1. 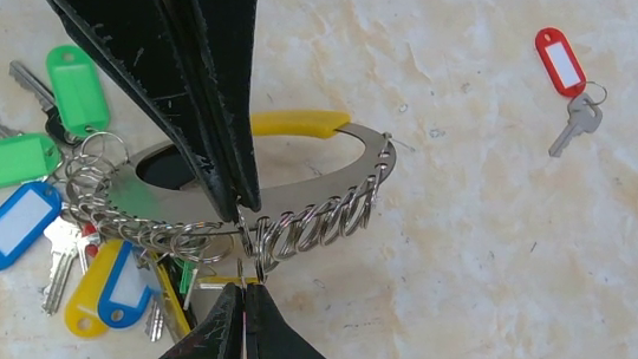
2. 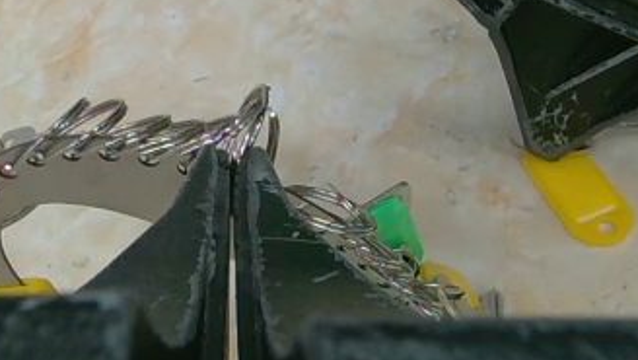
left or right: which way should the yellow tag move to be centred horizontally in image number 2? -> left
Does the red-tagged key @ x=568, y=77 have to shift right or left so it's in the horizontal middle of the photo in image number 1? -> left
